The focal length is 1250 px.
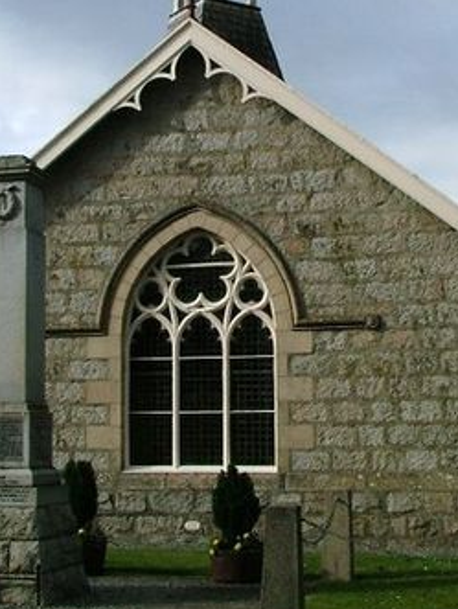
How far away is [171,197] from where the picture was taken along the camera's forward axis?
59.0 feet

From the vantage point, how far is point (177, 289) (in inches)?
708

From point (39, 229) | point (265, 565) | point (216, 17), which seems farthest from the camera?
point (216, 17)

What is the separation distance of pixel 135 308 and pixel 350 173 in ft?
11.9

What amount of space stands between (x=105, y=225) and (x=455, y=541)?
6.63 meters

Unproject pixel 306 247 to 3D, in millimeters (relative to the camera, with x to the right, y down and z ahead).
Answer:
(1070, -791, 17327)

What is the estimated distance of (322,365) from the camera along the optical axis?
670 inches

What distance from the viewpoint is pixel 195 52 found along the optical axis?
59.5 feet

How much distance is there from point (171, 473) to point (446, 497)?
12.5 feet

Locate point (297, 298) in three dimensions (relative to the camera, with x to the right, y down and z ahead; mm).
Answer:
(933, -77, 17174)

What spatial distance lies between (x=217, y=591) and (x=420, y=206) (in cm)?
638

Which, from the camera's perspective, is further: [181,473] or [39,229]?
[181,473]

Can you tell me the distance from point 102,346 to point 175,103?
3704mm

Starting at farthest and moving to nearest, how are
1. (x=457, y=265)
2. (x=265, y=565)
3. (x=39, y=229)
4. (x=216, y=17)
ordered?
(x=216, y=17), (x=457, y=265), (x=39, y=229), (x=265, y=565)

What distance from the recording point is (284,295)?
56.6 feet

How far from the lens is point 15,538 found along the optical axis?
12011 mm

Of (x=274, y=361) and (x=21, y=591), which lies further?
(x=274, y=361)

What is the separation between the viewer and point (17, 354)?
1236 cm

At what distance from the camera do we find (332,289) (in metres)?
17.2

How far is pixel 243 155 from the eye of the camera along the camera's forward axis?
17.8 m

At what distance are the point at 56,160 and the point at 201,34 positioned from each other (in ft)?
9.30

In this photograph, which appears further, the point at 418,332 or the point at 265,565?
the point at 418,332

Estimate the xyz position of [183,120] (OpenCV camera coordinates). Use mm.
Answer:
(-671, -2684, 18204)
